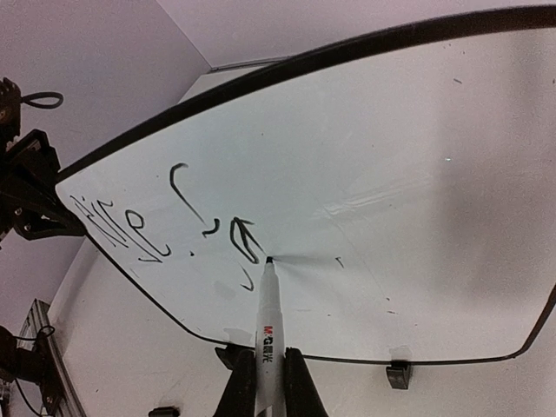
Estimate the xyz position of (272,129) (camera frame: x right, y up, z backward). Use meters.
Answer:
(0.000, 0.026, -0.096)

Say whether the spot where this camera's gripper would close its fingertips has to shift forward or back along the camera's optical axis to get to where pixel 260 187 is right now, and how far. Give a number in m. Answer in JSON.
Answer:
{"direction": "forward", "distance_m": 0.022}

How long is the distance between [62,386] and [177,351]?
0.295m

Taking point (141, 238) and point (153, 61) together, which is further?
point (153, 61)

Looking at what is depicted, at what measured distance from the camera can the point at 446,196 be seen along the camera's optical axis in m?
0.092

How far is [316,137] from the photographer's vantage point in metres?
0.093

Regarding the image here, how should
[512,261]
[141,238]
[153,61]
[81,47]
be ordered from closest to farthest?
[512,261] → [141,238] → [81,47] → [153,61]

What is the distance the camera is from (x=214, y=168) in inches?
4.55

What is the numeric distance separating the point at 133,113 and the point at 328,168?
2.204 ft

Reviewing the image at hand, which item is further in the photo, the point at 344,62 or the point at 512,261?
the point at 512,261

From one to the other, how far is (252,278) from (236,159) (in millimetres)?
79

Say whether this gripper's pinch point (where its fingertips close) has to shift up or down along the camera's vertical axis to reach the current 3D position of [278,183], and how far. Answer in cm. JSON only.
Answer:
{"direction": "up", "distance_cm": 6.1}

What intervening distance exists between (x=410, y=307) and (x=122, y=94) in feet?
2.290

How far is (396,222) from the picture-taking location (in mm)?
106

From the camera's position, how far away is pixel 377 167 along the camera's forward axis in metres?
0.094

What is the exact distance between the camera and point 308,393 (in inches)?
2.64

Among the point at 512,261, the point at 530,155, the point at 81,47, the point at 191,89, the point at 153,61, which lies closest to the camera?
the point at 530,155

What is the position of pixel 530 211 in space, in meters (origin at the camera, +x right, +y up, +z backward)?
(0.095, -0.001, -0.082)

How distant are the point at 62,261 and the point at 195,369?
0.502m

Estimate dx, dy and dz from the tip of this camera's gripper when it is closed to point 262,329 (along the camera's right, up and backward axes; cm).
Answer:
(-0.6, 0.8, -0.8)

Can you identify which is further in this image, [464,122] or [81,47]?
[81,47]

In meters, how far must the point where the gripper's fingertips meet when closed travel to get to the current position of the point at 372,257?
0.059

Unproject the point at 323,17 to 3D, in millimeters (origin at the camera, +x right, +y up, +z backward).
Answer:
(89, 331, -440)

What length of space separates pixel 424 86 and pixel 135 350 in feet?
1.389

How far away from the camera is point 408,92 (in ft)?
0.242

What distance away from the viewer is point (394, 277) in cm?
12.8

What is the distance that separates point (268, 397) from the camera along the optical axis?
0.074 meters
